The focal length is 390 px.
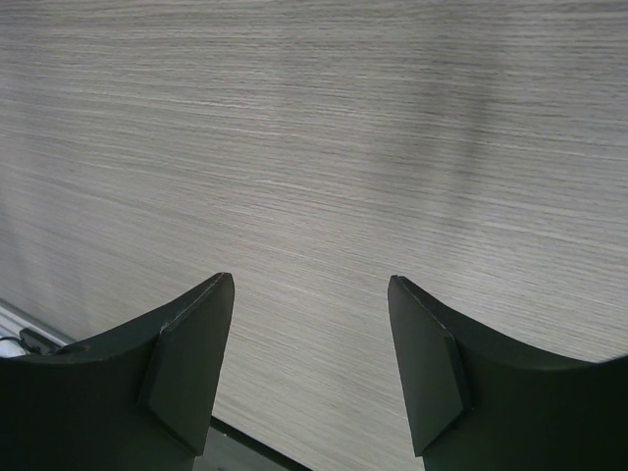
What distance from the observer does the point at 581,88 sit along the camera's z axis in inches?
7.18

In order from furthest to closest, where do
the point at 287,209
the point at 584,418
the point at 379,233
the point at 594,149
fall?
the point at 287,209, the point at 379,233, the point at 594,149, the point at 584,418

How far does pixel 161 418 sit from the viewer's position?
8.1 cm

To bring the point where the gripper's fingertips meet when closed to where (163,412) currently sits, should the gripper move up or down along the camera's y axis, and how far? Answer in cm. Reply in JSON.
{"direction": "down", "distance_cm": 2.0}

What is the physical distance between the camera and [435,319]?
0.096m

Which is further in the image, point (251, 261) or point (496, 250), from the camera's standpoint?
point (251, 261)

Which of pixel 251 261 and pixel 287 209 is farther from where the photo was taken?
pixel 251 261

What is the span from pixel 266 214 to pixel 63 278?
34.3 cm

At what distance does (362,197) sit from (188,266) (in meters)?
0.191

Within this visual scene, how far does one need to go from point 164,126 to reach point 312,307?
7.54 inches

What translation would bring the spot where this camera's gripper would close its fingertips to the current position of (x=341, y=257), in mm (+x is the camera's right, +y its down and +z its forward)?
(22, -2, 127)

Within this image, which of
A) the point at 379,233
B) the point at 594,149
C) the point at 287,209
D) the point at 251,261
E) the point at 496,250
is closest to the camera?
the point at 594,149

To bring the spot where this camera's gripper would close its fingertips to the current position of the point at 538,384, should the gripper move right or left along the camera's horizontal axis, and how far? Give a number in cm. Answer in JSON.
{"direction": "right", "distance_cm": 3.2}

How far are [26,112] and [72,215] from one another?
114 mm

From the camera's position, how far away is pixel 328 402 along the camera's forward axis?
1.094 feet

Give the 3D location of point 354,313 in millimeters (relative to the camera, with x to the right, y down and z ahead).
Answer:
(29, 59, 288)

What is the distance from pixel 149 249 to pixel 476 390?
0.365 m

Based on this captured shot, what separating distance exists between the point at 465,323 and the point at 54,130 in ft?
1.449

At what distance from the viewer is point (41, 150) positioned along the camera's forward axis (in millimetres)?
410

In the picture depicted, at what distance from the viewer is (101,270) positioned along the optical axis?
433 millimetres

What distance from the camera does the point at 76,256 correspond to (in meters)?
0.449

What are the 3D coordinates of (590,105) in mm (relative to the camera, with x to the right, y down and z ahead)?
(132, -62, 183)

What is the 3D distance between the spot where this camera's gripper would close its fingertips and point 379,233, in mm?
119

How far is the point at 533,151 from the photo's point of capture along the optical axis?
0.656 feet

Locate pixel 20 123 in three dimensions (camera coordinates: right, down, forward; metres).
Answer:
(-0.320, -0.121, 0.412)

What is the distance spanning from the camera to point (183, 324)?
0.094 meters

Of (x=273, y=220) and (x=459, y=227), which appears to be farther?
(x=273, y=220)
